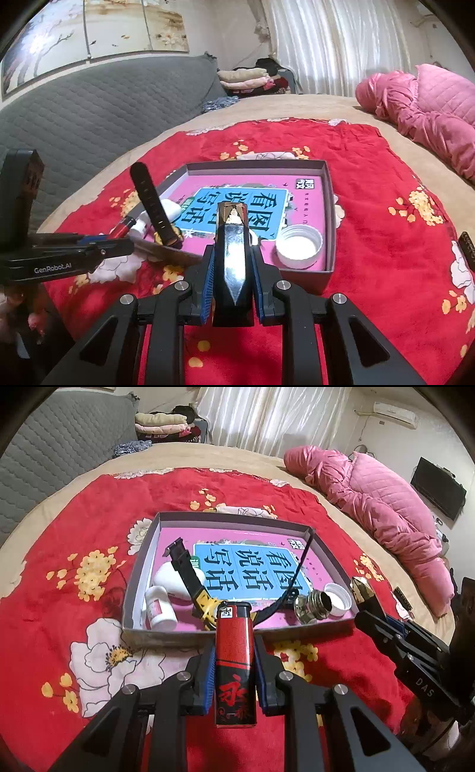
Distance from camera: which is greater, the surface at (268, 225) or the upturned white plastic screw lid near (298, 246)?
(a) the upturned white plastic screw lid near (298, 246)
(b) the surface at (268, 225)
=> b
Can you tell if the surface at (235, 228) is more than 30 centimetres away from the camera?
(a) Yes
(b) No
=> b
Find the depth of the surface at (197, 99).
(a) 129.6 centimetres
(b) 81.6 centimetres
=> a
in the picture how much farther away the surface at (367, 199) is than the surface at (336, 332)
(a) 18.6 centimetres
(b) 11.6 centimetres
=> a
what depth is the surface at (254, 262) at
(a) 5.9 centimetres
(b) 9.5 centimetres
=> b
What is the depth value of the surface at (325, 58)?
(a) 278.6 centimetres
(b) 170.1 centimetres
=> b
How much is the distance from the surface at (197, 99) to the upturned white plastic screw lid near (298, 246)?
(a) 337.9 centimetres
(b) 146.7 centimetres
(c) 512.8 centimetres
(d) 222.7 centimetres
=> b
